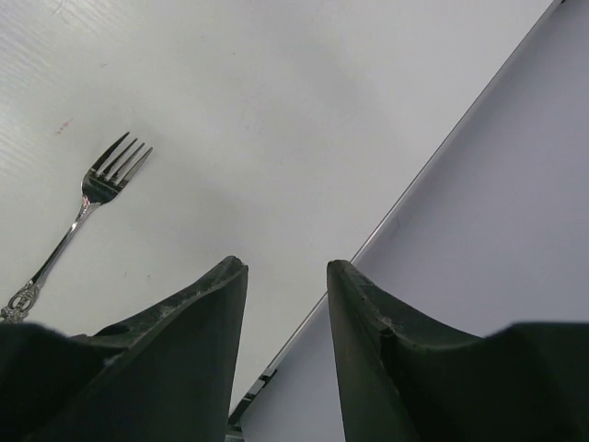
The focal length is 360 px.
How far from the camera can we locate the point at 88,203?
26.7cm

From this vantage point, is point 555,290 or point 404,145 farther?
point 404,145

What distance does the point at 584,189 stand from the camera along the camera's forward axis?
333 mm

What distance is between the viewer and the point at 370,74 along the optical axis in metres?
0.336

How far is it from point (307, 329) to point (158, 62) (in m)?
0.319

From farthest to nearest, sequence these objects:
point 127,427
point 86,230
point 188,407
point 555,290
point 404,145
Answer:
point 404,145
point 555,290
point 86,230
point 188,407
point 127,427

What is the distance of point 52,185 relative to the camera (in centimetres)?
25.3

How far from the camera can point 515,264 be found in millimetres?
341

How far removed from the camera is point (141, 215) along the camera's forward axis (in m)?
0.288

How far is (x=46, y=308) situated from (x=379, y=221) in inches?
12.93

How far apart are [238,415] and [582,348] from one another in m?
0.488

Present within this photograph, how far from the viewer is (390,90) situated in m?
0.353

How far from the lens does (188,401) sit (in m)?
0.072

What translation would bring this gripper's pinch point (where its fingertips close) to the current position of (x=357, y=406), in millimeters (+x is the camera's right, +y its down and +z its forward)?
(19, 28, -60)

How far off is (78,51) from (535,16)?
46.5cm

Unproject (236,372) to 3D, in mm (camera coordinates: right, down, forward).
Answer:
(-61, 171, 399)

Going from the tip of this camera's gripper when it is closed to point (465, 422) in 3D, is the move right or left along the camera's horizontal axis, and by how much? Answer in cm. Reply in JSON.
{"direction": "right", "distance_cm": 2.3}

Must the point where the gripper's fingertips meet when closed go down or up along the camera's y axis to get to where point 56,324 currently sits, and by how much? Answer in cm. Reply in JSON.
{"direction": "down", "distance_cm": 6.8}

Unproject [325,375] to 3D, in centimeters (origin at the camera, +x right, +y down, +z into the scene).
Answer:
(3.9, 18.3, 42.0)

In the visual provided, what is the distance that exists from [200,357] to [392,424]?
42 millimetres

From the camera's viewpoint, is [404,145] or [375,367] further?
[404,145]

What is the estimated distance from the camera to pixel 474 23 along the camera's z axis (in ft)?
1.217

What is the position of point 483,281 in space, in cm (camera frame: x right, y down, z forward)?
(18.9, 6.2, 35.3)

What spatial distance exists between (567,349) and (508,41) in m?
0.479

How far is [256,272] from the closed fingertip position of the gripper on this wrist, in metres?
0.217

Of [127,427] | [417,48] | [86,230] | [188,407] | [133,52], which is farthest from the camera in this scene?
[417,48]

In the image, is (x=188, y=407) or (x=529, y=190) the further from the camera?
(x=529, y=190)
